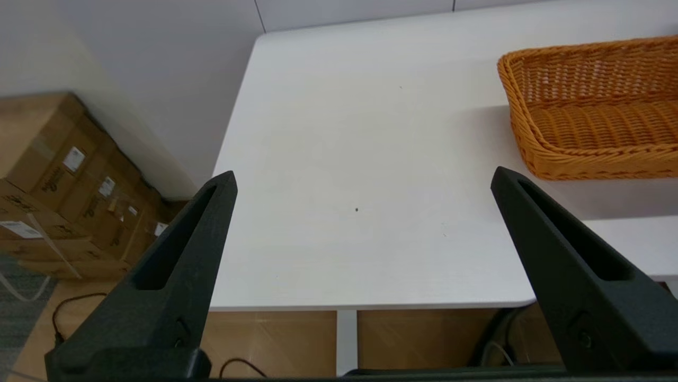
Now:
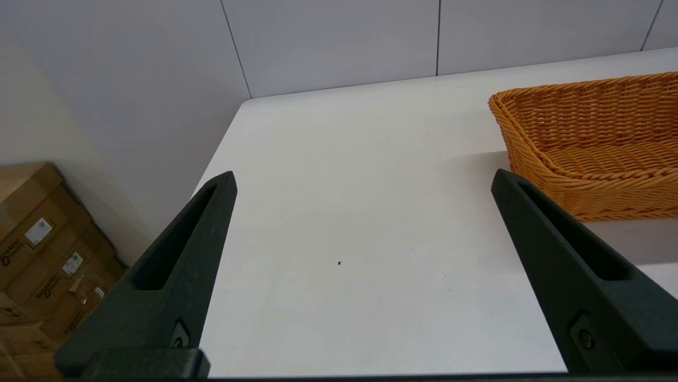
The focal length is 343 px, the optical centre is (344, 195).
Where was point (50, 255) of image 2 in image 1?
[87, 180]
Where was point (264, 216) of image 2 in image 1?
[290, 164]
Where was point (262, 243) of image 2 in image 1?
[290, 190]
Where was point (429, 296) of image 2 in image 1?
[428, 240]
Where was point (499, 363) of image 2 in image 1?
[476, 292]
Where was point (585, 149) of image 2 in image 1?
[581, 108]
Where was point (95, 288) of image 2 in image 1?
[129, 207]
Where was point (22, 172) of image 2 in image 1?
[48, 102]
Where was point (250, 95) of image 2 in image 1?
[264, 29]
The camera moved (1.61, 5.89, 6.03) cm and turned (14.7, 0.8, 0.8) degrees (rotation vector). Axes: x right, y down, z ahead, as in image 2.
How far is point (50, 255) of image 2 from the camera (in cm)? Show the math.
In image 1: (87, 180)
Lens distortion: small
Without the rotation = (87, 180) rotated by (-14.7, -0.8, -0.8) degrees = (74, 273)
Parallax in x = 74 - 50 = 24 px
Pixels from centre = 74 - 344 = -270 px
Depth = (focal length * move right - pixels from centre * move ahead) / parallax = (343 * 1.61 - (-270) * 6.03) / 24 = (552.23 - (-1628.1)) / 24 = 2180.33 / 24 = 90.8 cm
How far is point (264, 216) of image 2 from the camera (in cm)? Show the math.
In image 1: (290, 164)
Lens distortion: small
Without the rotation = (290, 164) rotated by (-14.7, -0.8, -0.8) degrees = (285, 253)
Parallax in y = 253 - 216 = 37 px
Pixels from centre = 253 - 195 = 58 px
Depth = (focal length * move down - pixels from centre * move ahead) / parallax = (343 * 5.89 - 58 * 6.03) / 37 = (2020.27 - 349.74) / 37 = 1670.53 / 37 = 45.1 cm
